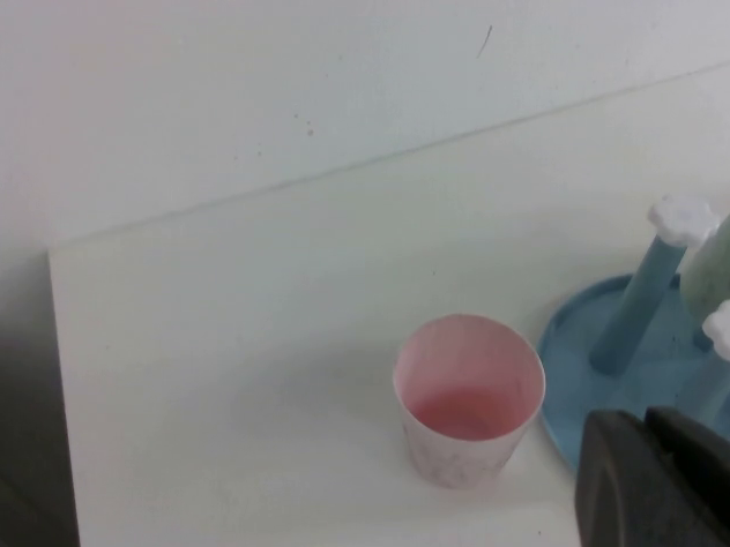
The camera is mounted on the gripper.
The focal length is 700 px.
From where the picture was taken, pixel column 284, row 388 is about 48 centimetres away.
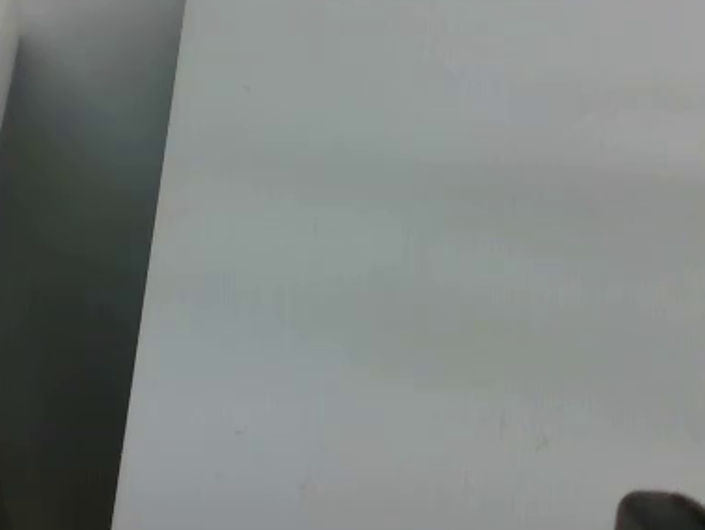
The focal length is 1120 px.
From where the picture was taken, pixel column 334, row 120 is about 49 centimetres away.
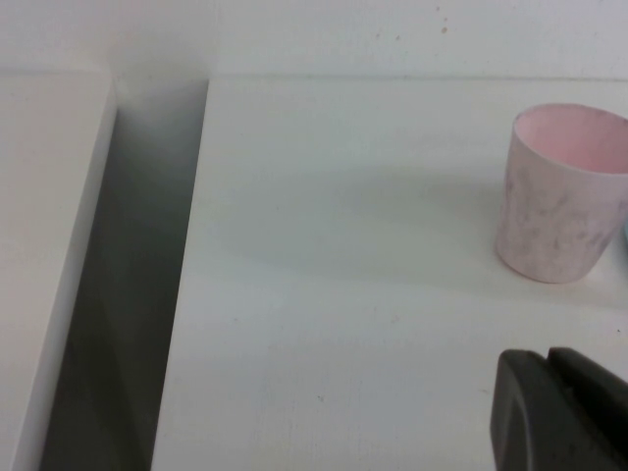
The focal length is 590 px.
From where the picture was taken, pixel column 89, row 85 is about 56 centimetres away.
